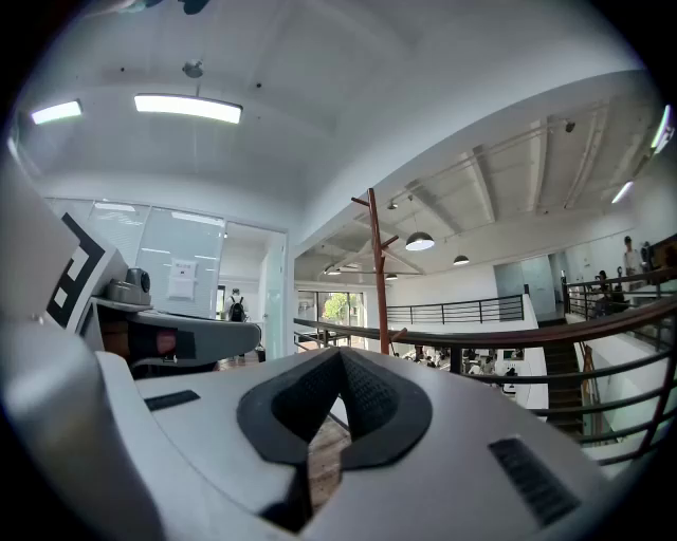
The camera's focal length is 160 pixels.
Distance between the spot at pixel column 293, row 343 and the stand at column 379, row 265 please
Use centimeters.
Around 213.2 cm.
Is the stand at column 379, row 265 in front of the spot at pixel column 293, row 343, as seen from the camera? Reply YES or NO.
YES
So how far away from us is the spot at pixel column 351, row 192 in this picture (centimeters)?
I'd estimate 155.8 cm.
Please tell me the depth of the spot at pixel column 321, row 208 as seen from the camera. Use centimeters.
211.7 cm.
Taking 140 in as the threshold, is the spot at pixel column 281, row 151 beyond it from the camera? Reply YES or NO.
NO
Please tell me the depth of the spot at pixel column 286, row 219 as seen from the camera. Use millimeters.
Its depth is about 2554 mm.
